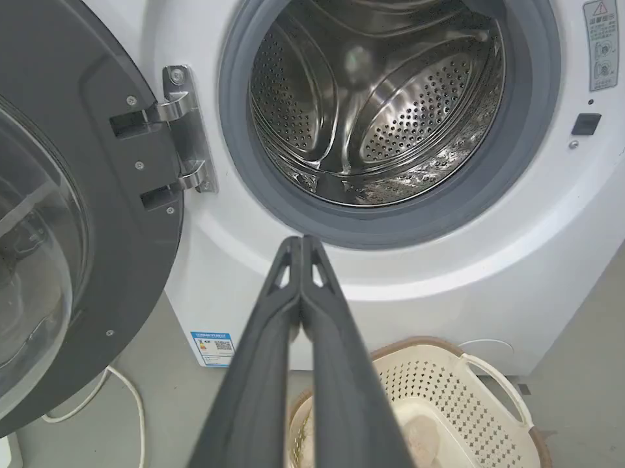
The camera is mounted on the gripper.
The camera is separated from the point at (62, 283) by 222 millimeters.
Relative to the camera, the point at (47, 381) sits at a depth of 320 millimeters.
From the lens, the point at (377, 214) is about 466 millimeters away.
